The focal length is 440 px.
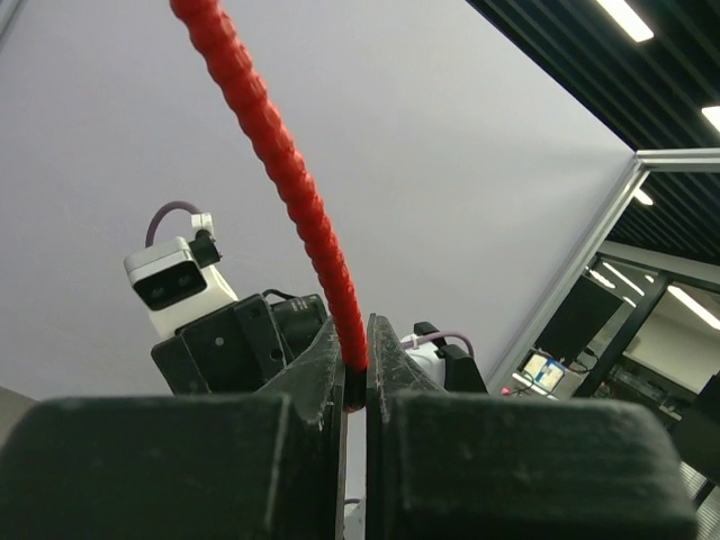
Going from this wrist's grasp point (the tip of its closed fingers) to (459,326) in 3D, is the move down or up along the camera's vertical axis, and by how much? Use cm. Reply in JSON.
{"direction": "down", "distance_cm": 9.4}

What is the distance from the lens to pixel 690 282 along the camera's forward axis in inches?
156.46

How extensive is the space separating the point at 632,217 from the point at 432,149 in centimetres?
411.2

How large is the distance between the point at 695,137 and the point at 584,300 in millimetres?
2417

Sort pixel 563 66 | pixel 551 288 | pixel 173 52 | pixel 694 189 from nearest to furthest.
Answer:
pixel 173 52, pixel 551 288, pixel 563 66, pixel 694 189

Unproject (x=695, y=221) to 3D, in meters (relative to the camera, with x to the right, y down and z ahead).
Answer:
(2.819, -0.426, 3.665)

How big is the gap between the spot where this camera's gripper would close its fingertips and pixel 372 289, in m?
0.676

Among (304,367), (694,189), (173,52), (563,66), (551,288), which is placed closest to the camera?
(304,367)

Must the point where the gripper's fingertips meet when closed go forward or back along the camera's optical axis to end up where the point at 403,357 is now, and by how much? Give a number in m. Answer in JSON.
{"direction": "back", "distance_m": 0.047}

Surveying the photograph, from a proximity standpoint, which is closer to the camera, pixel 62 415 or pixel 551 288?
pixel 62 415

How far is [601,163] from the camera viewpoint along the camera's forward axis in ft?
2.878

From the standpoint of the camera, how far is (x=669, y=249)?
162.23 inches

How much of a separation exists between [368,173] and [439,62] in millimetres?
226

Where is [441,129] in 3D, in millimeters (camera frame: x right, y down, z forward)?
(145, -253, 785)

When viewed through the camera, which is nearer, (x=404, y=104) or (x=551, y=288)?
(x=404, y=104)

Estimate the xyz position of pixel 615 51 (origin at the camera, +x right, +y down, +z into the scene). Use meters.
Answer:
(1.424, -1.228, 2.429)

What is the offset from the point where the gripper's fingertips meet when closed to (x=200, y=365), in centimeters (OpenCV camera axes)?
(-10.0, 4.3, 13.4)

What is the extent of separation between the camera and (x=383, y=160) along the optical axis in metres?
0.773

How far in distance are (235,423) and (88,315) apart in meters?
0.816

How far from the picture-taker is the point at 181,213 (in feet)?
2.357

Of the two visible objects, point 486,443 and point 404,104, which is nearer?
point 486,443

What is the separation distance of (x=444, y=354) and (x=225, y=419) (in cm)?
45.7

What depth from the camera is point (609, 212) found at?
887mm

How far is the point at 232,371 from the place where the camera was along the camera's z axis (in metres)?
0.289

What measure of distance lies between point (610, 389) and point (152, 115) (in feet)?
16.554

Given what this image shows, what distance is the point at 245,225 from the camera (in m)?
0.746

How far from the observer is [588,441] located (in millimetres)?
33
